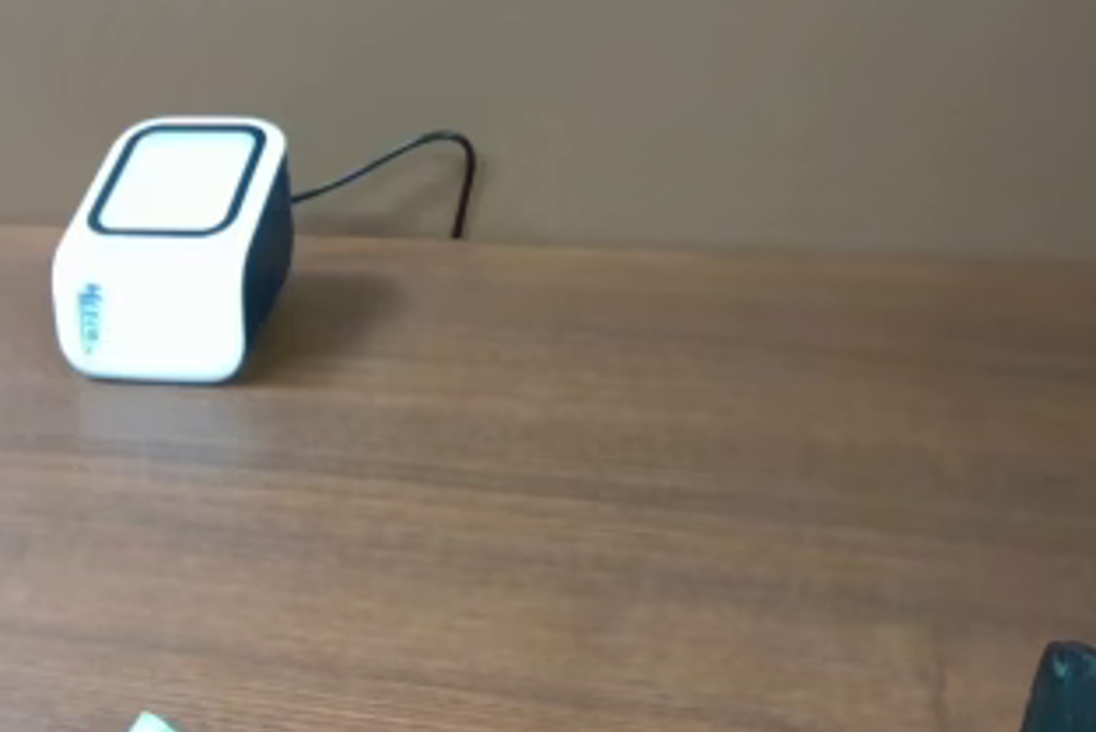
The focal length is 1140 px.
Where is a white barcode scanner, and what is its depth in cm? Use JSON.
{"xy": [173, 260], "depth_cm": 49.3}
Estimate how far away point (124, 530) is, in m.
0.417
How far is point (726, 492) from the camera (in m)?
0.422
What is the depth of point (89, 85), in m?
0.651
